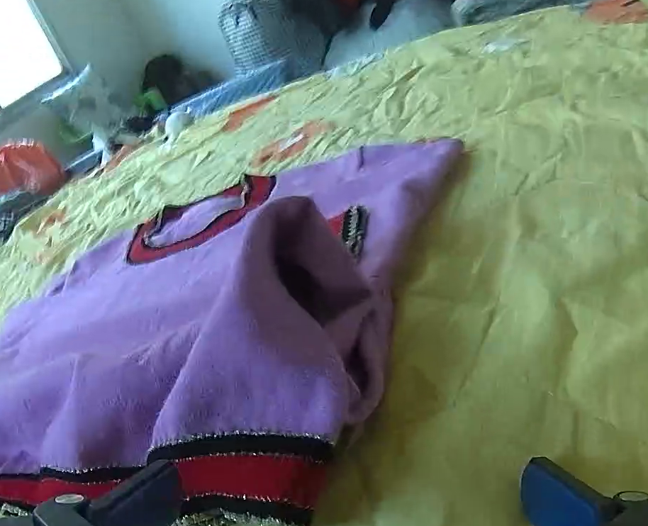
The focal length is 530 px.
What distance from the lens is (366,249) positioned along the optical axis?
27.6cm

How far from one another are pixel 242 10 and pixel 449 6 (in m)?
0.817

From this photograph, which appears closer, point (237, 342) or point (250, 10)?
point (237, 342)

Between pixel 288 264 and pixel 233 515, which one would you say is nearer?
pixel 233 515

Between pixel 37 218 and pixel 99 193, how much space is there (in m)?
0.193

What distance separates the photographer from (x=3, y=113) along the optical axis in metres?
2.384

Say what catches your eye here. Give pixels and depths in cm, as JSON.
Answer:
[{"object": "yellow bed sheet", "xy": [573, 264], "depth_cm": 20.6}]

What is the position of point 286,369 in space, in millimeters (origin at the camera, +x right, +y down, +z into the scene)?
(-13, 35, 175)

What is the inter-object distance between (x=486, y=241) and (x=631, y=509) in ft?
0.605

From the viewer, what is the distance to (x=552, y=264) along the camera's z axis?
211 mm

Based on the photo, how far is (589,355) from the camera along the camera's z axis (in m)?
0.164

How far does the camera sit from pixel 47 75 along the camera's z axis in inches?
102.97

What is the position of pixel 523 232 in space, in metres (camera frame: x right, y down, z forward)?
(0.094, -0.017, 0.241)

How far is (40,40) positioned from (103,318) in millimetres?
2971

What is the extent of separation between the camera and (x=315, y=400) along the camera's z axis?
16.8cm

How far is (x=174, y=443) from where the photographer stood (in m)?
0.178

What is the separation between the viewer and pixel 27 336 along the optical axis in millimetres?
468

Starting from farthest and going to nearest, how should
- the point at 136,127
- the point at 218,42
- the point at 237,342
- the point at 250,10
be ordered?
the point at 218,42 → the point at 250,10 → the point at 136,127 → the point at 237,342
